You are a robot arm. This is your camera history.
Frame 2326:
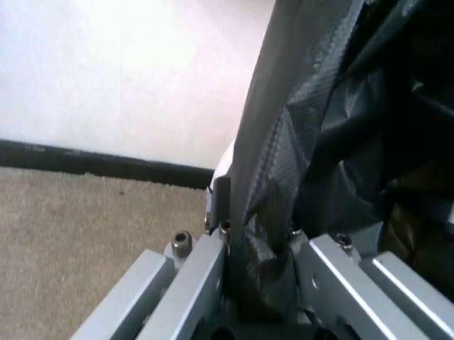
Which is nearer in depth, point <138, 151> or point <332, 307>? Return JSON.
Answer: {"answer": "point <332, 307>"}
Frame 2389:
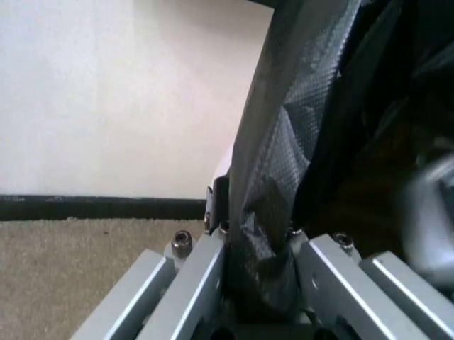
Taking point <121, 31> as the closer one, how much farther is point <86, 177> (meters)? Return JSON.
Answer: {"answer_m": 0.124}
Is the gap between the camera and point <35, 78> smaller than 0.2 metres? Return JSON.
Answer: {"answer": false}
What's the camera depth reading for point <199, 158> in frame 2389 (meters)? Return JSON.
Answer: {"answer_m": 0.496}
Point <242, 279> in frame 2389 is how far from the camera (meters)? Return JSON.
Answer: {"answer_m": 0.086}
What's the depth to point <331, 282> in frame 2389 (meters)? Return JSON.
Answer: {"answer_m": 0.073}
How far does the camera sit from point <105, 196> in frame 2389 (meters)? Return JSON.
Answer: {"answer_m": 0.495}
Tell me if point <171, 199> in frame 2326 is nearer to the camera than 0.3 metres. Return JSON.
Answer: {"answer": false}
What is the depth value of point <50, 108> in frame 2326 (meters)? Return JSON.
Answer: {"answer_m": 0.393}
